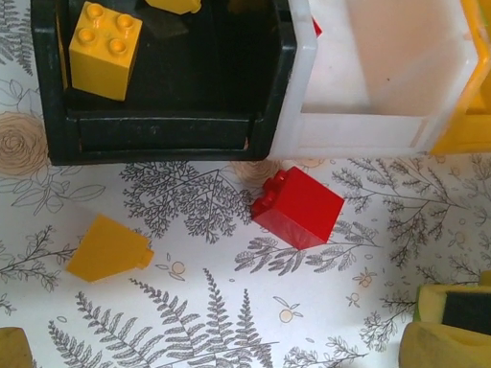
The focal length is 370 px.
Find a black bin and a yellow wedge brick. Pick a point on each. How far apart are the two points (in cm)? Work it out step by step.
Black bin: pixel (166, 138), depth ≈ 19.7 cm
Yellow wedge brick: pixel (109, 251), depth ≈ 18.1 cm
Gap across the image ≈ 6.3 cm
Depth gap = 19.7 - 18.1 = 1.6 cm
Total distance = sqrt(gap across the image^2 + depth gap^2) = sqrt(6.3^2 + 1.6^2) = 6.5 cm
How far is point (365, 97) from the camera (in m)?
0.289
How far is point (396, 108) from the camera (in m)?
0.266
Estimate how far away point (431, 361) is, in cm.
8.2
